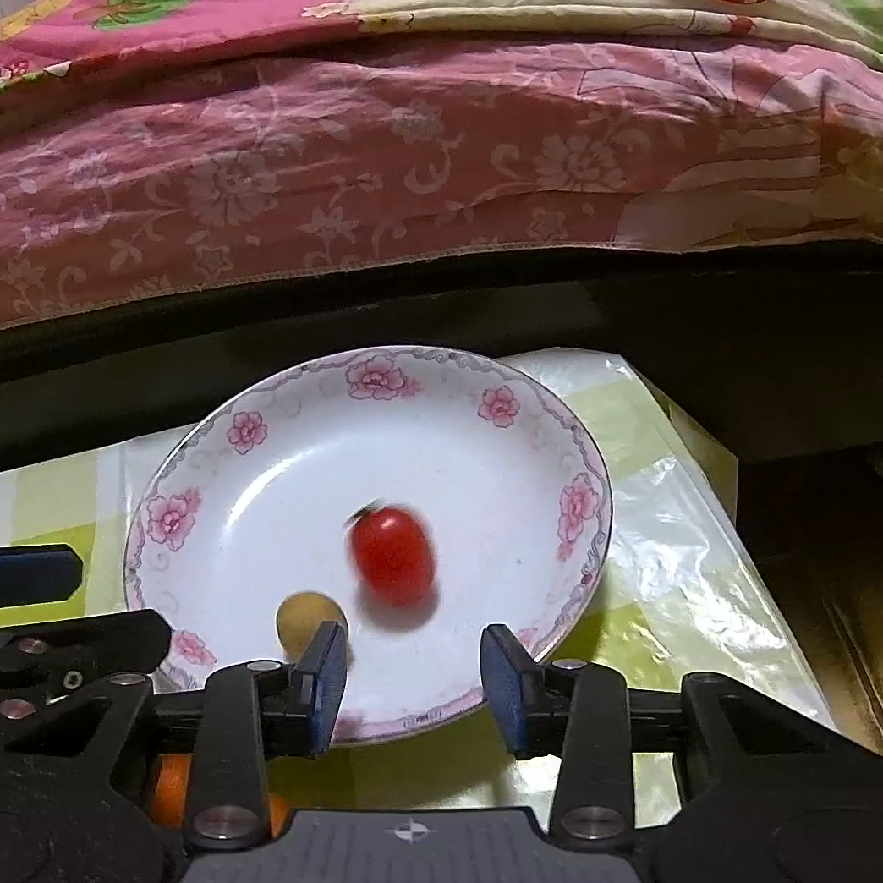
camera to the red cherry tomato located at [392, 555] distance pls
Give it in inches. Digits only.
8.3

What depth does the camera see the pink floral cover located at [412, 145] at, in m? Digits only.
0.251

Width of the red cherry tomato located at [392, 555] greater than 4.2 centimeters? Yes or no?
no

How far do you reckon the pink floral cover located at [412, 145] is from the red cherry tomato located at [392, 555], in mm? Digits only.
181

